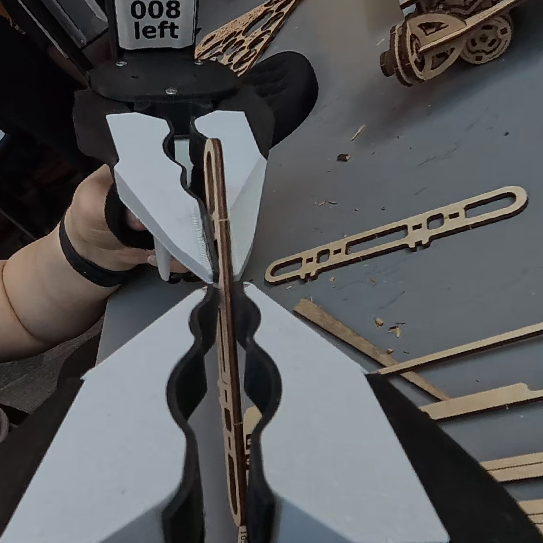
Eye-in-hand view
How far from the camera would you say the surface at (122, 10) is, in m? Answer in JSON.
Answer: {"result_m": 0.233}
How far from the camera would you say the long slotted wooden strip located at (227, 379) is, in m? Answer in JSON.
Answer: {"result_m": 0.148}
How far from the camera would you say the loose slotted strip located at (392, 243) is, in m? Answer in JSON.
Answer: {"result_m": 0.234}
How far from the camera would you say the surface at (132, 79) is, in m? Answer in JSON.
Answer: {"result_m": 0.233}
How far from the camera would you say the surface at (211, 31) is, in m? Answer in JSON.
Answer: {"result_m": 0.728}
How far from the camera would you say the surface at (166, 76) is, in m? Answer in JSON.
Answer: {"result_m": 0.239}
